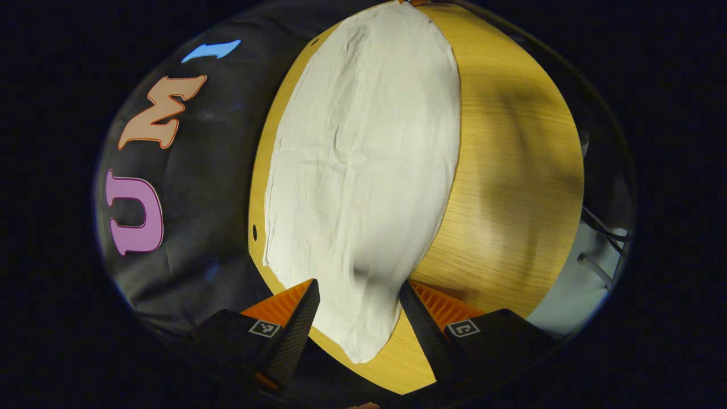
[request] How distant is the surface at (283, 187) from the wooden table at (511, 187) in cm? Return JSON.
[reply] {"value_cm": 31.0}
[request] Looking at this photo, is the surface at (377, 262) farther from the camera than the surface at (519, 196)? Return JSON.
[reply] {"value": true}
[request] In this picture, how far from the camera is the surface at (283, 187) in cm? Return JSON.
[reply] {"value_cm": 29.0}
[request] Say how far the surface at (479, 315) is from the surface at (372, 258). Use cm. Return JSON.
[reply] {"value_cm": 10.8}
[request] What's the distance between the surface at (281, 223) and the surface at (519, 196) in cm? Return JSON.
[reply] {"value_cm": 32.5}
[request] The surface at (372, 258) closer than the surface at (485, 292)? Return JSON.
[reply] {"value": false}
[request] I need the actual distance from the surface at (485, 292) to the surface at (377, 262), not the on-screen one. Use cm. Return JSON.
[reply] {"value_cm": 9.7}
